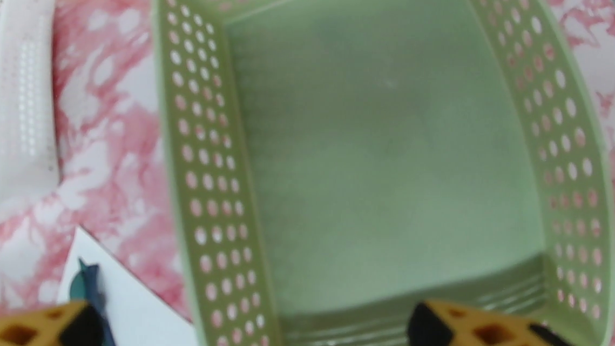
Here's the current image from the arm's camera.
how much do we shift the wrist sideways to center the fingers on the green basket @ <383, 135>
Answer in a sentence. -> For the fingers to line up with the green basket @ <383, 135>, the hand should shift 7.8 cm to the right.
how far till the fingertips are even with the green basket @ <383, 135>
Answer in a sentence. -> Along the tool axis, the green basket @ <383, 135> sits beyond the tool tip by 14.1 cm.
